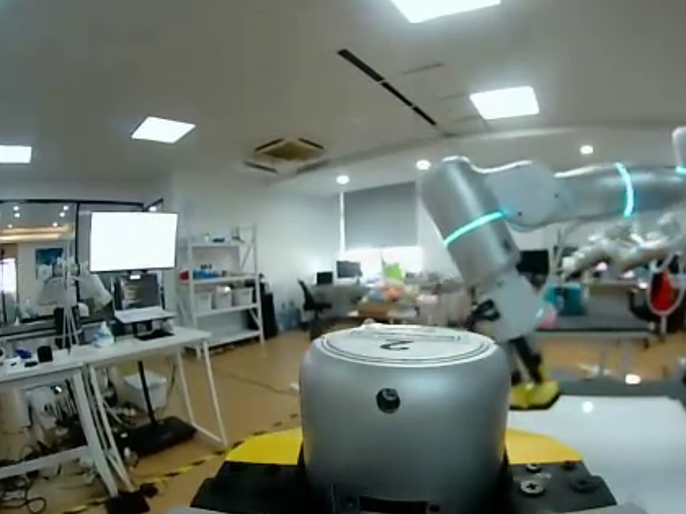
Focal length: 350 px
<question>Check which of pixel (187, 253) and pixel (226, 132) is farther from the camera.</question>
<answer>pixel (187, 253)</answer>
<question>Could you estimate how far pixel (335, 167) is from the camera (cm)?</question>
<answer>489</answer>
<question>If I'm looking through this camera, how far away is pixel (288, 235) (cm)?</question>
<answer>571</answer>
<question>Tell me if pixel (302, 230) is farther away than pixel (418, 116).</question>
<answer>yes</answer>
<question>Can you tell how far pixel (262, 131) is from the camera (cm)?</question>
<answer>368</answer>
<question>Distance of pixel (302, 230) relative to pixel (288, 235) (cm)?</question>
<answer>30</answer>
